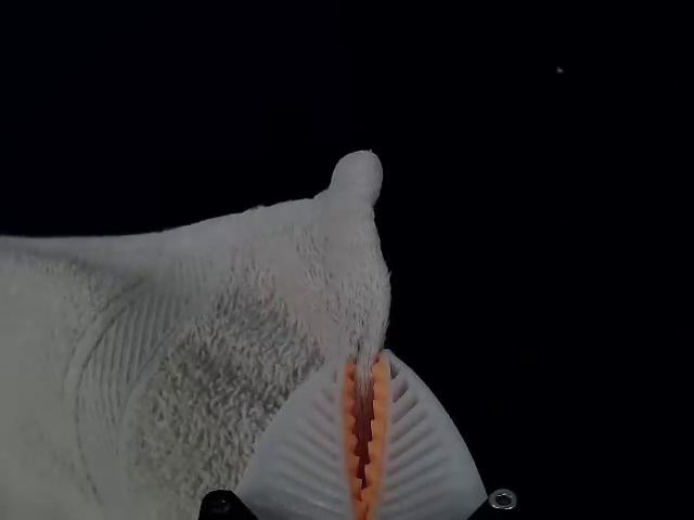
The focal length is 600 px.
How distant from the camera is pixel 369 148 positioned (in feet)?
0.716
